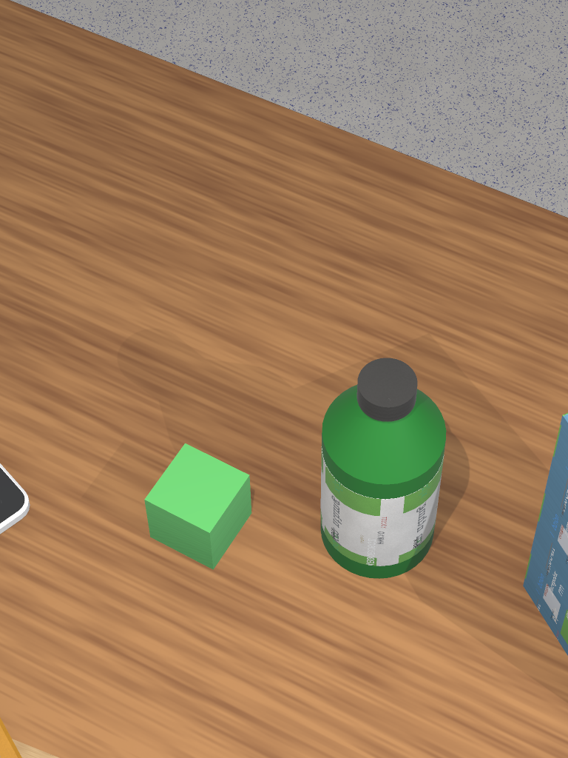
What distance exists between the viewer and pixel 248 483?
92.8 centimetres

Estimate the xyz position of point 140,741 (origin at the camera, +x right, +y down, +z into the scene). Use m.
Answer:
(-0.076, 0.192, 0.881)

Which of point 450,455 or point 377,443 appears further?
point 450,455

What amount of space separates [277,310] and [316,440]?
3.89 inches

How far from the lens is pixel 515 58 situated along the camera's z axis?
7.952ft

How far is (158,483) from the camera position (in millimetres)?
922

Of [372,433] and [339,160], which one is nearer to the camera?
[372,433]

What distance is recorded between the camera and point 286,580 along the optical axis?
0.93 m

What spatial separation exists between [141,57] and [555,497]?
499mm

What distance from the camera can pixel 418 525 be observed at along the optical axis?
89.9 centimetres

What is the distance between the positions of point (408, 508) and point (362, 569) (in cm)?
6.9

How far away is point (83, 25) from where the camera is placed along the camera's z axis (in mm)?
2472

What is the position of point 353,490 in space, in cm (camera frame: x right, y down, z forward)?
(3.6, 5.8, 86.3)

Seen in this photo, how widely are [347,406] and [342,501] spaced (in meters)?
0.06

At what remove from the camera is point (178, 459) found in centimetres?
93.1

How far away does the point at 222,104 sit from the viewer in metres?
1.14

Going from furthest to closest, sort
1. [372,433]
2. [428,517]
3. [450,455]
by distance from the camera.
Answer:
[450,455]
[428,517]
[372,433]
